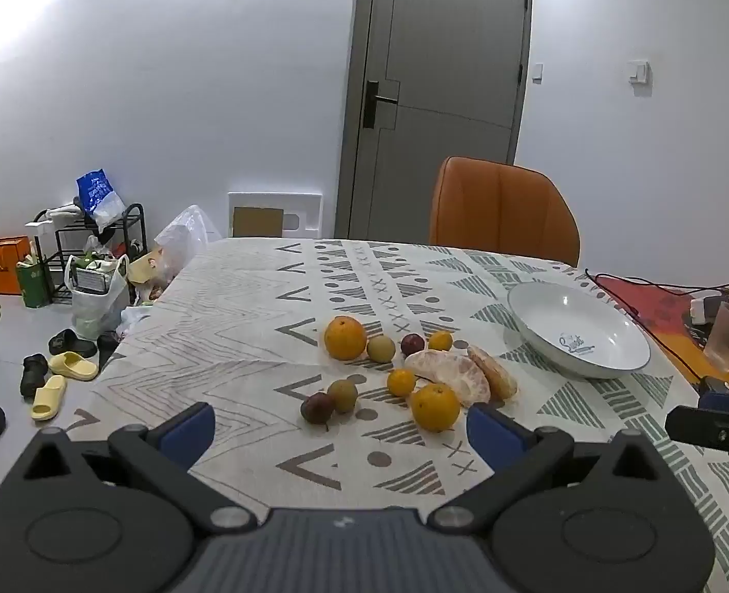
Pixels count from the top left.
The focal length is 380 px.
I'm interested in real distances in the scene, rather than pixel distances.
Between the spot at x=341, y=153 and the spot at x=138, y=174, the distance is 102.8 cm.
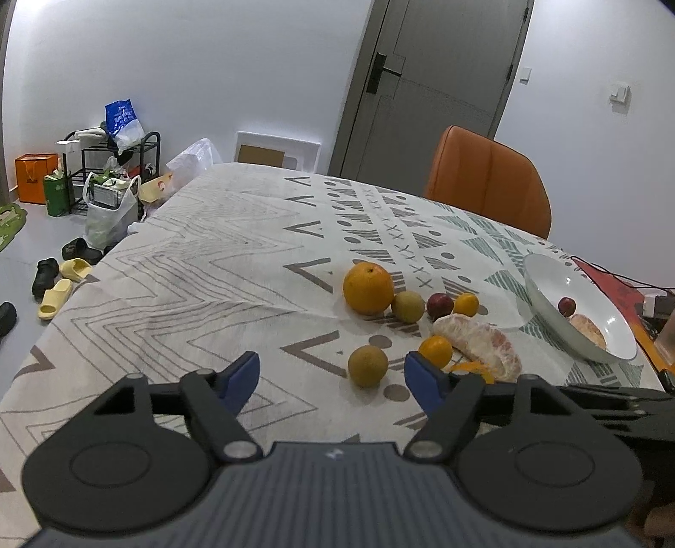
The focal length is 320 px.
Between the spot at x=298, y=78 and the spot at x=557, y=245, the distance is 146.4 cm.
